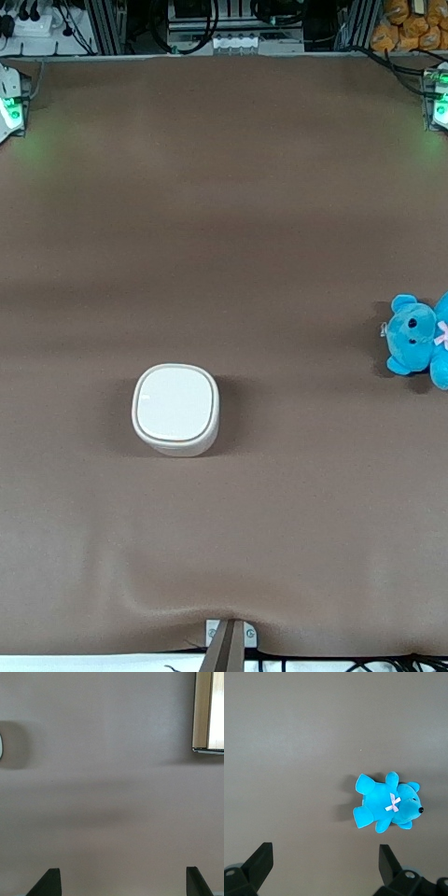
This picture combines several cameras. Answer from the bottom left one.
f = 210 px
the surface at <135, 864> camera distance (cm): 67.7
the surface at <202, 884> distance from lens (cm): 10.5
the surface at <222, 772> distance from viewpoint (cm): 58.8
the surface at <30, 772> range from camera (cm): 66.7
the surface at <212, 763> to the surface at <87, 739> straight line (cm): 36.9
real distance the surface at <30, 772> to the surface at <99, 747> (cm): 22.2
